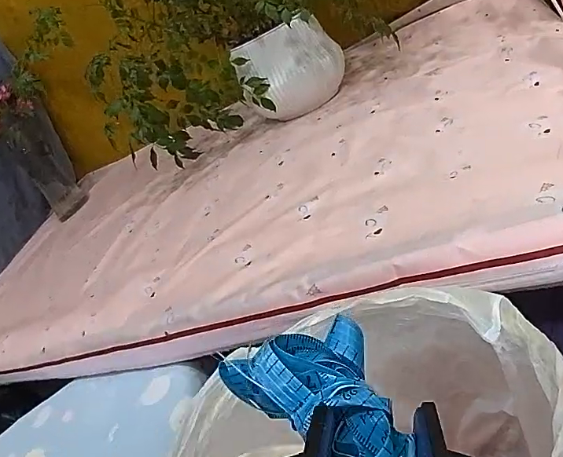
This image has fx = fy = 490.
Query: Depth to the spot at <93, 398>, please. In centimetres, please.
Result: Somewhere near 46.3 centimetres.
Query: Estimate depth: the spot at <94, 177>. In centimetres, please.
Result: Roughly 131.1 centimetres.
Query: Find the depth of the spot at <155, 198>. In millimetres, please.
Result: The camera is 777 millimetres from the spot at <155, 198>.
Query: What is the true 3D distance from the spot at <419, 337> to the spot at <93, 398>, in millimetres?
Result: 346 millimetres
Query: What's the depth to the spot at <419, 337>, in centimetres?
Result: Estimated at 30.7 centimetres.
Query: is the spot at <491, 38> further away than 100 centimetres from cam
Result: no
